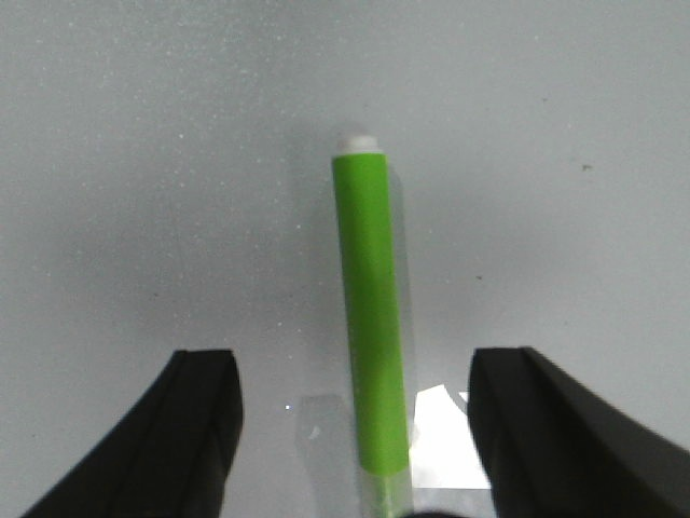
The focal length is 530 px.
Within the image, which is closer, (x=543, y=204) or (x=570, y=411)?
(x=570, y=411)

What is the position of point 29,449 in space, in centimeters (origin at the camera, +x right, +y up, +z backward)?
(-10.1, -6.5, -17.3)

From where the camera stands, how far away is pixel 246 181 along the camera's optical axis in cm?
16.4

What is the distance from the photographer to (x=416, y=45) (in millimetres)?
160

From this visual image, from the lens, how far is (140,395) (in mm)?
170

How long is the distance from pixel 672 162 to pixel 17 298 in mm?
204

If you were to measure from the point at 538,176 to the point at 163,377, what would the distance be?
0.119m

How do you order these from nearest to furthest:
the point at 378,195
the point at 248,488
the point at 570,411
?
the point at 570,411 → the point at 378,195 → the point at 248,488

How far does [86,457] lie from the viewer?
7.9 centimetres

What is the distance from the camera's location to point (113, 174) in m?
0.166

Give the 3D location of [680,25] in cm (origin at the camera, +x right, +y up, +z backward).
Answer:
(9.9, 6.4, -15.5)

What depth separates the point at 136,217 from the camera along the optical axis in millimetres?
167

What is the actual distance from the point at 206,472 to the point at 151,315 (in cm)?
9.3

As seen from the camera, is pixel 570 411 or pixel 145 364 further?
pixel 145 364

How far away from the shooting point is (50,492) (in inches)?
2.85

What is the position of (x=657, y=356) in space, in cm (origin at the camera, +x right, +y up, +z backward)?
(9.5, -3.3, -16.1)

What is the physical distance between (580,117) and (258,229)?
102mm

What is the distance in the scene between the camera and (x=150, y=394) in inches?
3.72

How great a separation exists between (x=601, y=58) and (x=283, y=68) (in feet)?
0.308

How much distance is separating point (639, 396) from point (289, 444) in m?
0.108

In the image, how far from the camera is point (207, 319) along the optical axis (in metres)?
0.167

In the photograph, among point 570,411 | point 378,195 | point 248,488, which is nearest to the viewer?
point 570,411
